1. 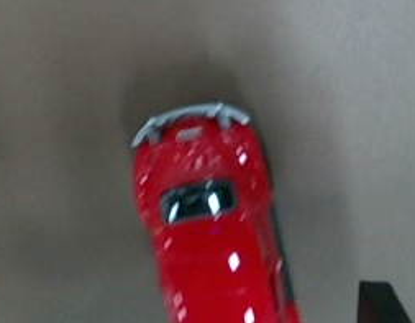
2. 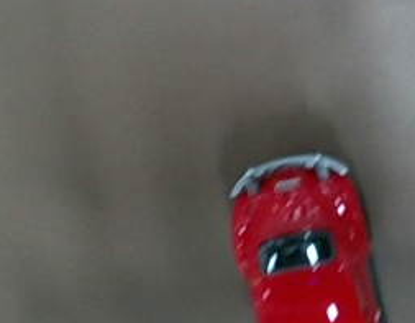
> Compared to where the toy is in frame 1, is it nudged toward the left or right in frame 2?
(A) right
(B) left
(A)
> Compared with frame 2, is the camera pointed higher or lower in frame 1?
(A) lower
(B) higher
(A)
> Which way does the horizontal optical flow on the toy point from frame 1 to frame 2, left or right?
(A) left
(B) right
(B)
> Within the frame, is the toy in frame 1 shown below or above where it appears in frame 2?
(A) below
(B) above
(B)
